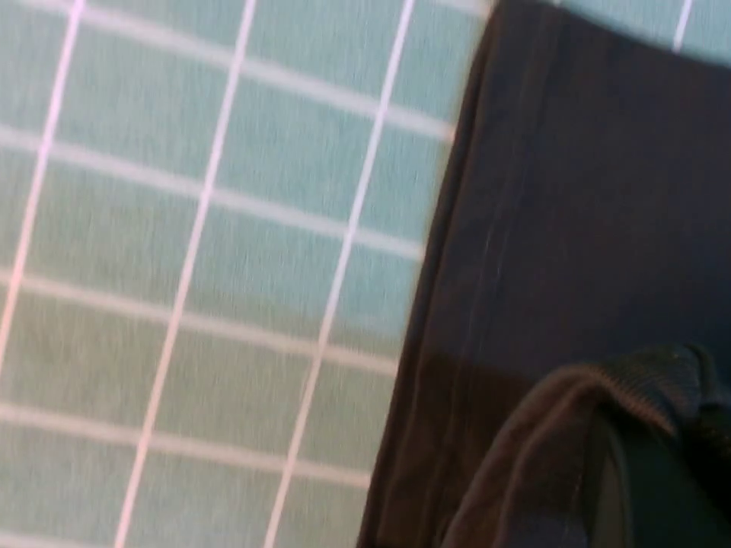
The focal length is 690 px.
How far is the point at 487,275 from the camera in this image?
233 millimetres

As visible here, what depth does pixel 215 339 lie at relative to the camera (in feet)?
0.731

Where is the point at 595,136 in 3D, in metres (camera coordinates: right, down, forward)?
(0.078, -0.047, 0.233)

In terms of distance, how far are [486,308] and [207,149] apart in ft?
0.345

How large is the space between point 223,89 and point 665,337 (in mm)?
174

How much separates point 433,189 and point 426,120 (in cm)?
2.2

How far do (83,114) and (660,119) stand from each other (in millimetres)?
188

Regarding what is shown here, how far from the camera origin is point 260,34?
0.214m

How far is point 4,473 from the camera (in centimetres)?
21.7

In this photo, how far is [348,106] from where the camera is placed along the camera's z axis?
0.723 feet

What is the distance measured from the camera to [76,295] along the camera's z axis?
0.705 feet

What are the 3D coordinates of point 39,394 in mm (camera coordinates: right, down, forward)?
(-100, 37, 217)

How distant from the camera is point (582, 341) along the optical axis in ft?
0.790

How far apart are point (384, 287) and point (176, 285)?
0.218 feet

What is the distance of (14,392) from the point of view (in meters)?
0.215

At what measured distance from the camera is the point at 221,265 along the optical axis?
0.723 feet

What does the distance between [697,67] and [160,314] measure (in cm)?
19.9

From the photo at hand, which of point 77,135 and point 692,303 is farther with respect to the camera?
point 692,303

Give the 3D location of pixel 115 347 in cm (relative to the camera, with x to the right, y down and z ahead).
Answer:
(-7.8, 2.3, 21.8)
